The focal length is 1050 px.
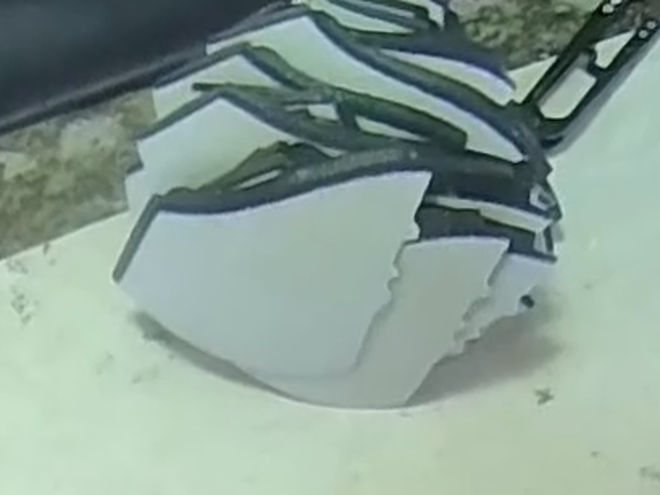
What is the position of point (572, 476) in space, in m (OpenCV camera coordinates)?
(0.072, 0.068, 0.309)

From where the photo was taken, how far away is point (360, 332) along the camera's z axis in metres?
0.30

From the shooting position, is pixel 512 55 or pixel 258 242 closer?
pixel 258 242

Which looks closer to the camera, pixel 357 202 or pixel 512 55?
pixel 357 202

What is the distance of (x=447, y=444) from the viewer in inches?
12.25

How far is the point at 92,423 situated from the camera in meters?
0.32

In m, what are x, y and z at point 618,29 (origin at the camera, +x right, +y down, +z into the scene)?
(0.101, -0.076, 0.372)

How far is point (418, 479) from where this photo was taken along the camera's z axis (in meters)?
0.31

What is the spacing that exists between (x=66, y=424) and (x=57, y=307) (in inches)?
1.54

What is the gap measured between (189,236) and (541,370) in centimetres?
11.5

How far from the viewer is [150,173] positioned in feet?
1.01

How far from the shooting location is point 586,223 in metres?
0.34

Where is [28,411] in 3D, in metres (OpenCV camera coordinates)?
(-0.092, 0.050, 0.317)

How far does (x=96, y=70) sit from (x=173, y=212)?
113 mm

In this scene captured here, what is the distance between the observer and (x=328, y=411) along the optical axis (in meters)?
0.32

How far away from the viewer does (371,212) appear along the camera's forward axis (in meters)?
0.29

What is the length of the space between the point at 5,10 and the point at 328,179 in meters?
0.18

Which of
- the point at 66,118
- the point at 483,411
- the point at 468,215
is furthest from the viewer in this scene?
the point at 66,118

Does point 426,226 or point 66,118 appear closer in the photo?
point 426,226

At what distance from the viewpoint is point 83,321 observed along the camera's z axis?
0.33 metres

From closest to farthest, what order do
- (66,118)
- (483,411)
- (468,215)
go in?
(468,215) < (483,411) < (66,118)

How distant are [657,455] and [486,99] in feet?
0.39

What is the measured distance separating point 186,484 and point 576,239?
0.15m
